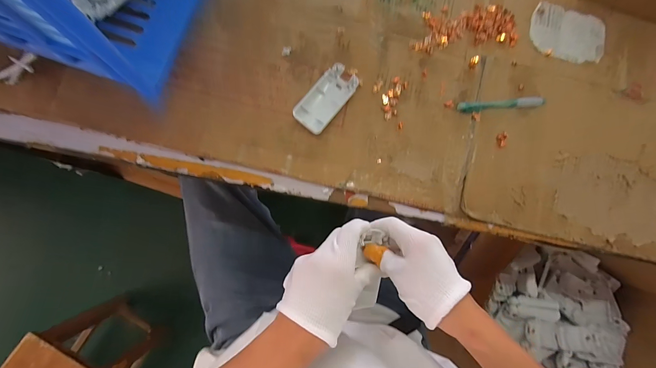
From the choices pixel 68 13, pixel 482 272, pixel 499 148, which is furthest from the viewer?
pixel 482 272

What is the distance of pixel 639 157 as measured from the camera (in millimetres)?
413

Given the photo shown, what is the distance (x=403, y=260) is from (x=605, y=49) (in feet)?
1.50

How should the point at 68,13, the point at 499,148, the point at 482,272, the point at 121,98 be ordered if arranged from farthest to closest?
the point at 482,272
the point at 499,148
the point at 121,98
the point at 68,13

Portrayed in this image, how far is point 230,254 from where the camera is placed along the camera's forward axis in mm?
499

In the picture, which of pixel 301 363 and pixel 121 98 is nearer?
pixel 301 363

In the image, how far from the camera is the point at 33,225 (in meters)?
1.38

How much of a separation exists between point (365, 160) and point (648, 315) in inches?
25.73

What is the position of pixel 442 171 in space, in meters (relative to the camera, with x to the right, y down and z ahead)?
(0.158, -0.017, 0.401)

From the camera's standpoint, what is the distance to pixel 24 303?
4.574ft

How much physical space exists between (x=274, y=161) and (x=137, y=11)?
9.56 inches

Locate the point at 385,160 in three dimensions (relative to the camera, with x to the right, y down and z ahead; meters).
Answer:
(0.078, -0.032, 0.399)

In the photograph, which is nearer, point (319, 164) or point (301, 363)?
point (301, 363)

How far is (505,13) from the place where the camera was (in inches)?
16.77

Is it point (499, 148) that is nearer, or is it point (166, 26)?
point (166, 26)

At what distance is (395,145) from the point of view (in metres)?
0.40

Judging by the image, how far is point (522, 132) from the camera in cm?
41.3

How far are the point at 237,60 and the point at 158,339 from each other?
1.04 metres

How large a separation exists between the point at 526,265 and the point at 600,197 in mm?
243

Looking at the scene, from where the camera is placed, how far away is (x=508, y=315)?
0.60 meters

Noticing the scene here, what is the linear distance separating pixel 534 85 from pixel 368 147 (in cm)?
26.1

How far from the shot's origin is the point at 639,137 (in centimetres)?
41.5

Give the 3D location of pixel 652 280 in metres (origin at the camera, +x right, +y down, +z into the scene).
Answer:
(0.616, 0.182, 0.551)
